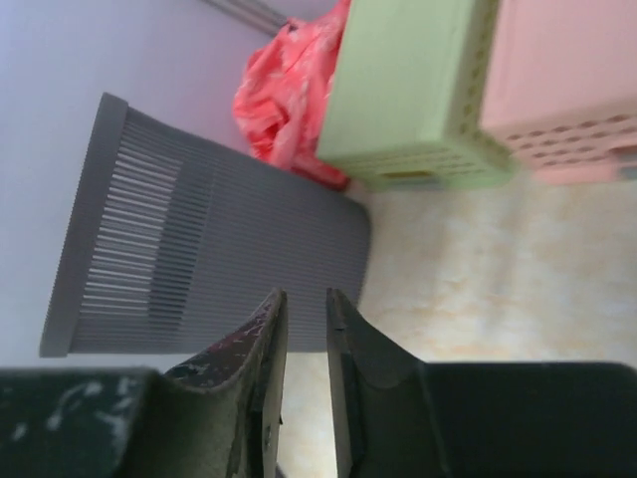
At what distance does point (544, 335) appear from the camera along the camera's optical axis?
271 millimetres

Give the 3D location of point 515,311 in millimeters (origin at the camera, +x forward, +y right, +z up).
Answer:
(293, 149, -52)

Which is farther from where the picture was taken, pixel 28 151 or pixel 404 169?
pixel 28 151

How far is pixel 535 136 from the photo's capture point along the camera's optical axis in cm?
24.2

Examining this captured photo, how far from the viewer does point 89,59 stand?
0.612 metres

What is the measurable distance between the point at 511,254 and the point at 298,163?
12.01 inches

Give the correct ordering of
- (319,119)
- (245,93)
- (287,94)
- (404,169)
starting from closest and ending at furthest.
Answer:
(404,169) → (319,119) → (287,94) → (245,93)

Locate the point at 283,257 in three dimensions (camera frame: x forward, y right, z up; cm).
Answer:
(40.0, -3.6, -1.5)

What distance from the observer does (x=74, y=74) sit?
0.606m

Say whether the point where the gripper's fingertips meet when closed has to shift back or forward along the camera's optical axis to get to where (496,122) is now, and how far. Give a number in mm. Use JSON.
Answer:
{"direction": "forward", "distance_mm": 95}

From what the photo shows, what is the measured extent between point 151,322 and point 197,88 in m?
0.495

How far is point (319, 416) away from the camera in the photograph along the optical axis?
0.472 metres

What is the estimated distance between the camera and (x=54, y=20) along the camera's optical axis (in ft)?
1.920

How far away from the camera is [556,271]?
0.895ft

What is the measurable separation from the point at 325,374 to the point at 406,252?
189mm

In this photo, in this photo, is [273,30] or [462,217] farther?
[273,30]

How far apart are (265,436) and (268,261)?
1.074ft

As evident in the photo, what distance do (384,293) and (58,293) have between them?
11.85 inches

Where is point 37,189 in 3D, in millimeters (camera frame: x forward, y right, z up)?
(606, -442, 83)

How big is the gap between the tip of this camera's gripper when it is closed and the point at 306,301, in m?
0.275

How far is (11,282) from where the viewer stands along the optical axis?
1.992 ft

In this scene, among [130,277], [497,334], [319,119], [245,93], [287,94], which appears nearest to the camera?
[497,334]

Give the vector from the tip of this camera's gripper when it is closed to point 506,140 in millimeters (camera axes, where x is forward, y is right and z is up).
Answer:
(109, 129, 88)

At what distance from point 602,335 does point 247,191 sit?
0.303m

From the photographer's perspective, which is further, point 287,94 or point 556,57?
point 287,94

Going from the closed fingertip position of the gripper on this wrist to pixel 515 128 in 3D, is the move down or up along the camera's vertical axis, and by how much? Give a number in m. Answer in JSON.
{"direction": "up", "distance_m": 0.090}

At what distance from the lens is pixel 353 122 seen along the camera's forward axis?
0.389m
